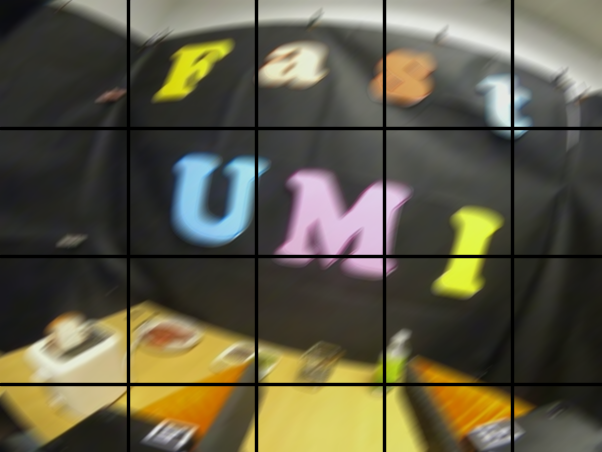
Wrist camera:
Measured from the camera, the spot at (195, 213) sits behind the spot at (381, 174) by 0.127 m.
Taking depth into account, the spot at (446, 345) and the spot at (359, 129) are 0.818 m apart.
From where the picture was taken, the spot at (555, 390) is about 0.486 m away.
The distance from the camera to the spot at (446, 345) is 0.751 m.
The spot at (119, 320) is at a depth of 0.790 m.
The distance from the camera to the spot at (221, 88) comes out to 0.922 m.
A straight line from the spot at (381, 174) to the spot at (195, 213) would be 0.611 m long.
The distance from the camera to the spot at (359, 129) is 0.813 m.
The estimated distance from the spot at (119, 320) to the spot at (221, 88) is 0.988 m.
